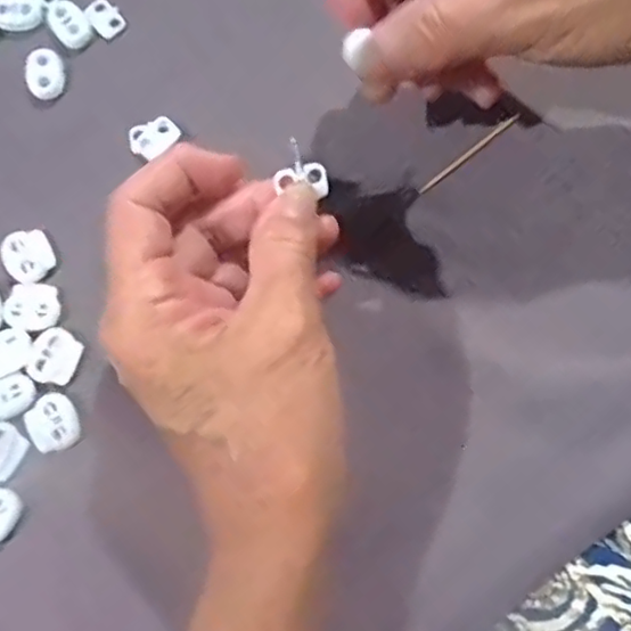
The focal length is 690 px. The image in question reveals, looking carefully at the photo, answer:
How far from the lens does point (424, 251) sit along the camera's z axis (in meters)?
0.285

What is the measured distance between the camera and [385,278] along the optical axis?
283 millimetres

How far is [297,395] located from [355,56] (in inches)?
4.67

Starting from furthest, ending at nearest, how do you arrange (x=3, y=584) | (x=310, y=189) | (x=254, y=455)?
(x=3, y=584) → (x=310, y=189) → (x=254, y=455)

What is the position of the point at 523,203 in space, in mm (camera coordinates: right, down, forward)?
(88, -47, 293)

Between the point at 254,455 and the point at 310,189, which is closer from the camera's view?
the point at 254,455

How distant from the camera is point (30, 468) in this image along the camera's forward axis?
0.267m

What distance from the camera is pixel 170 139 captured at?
29.3cm

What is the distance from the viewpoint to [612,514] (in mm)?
281

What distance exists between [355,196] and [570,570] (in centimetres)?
17.4

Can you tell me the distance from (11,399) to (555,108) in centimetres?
25.4

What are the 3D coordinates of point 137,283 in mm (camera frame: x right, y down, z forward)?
(-53, -10, 205)

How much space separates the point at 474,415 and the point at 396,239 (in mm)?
77

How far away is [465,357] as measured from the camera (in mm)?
276

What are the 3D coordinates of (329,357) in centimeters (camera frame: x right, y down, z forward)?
(0.4, 1.2, 20.7)

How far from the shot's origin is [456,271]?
284mm

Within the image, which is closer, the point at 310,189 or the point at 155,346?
the point at 155,346

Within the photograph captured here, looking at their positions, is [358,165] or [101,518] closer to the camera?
[101,518]

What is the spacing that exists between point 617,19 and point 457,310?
0.383ft

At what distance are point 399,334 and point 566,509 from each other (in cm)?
9.8

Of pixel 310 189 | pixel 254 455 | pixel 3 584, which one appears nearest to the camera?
pixel 254 455

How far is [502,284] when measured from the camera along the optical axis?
11.22 inches

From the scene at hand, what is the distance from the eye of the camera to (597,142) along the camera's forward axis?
29.6cm
